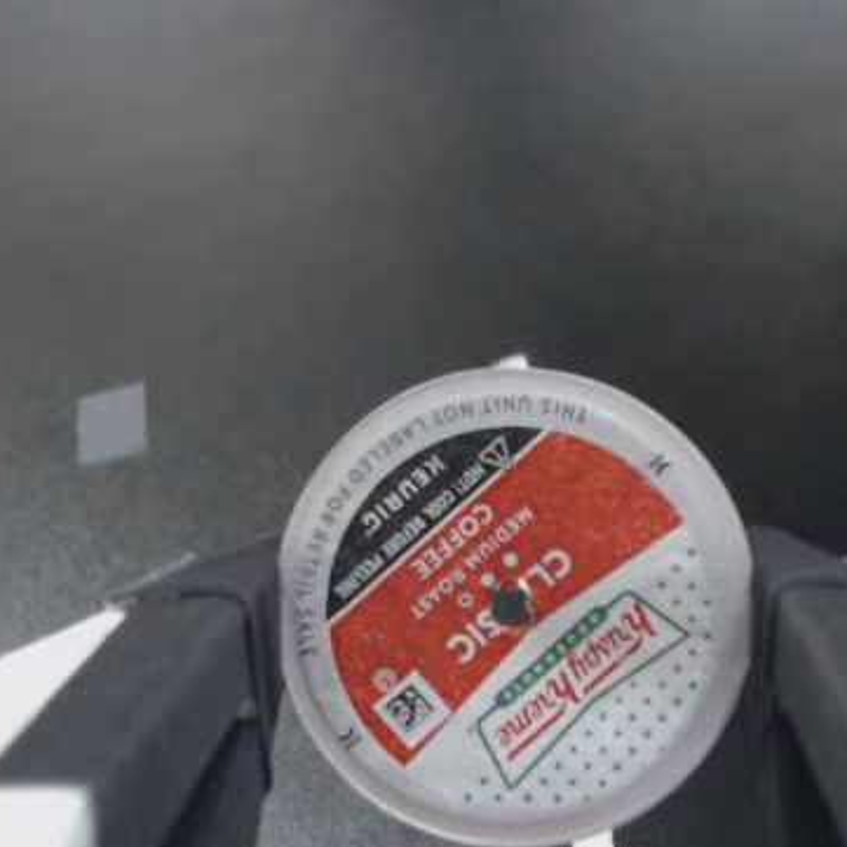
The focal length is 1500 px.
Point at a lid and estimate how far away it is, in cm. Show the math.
Pixel: (517, 552)
Edge pixels: (515, 369), (515, 845)
Span in the image = 845 - 369 = 476 px
Physical span ≈ 3.9 cm
Depth = focal length × physical span / span in the image = 1500 × 3.9 / 476 = 12.3 cm
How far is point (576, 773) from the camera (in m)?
0.121
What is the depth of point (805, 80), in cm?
40.7
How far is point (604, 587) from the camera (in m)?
0.121
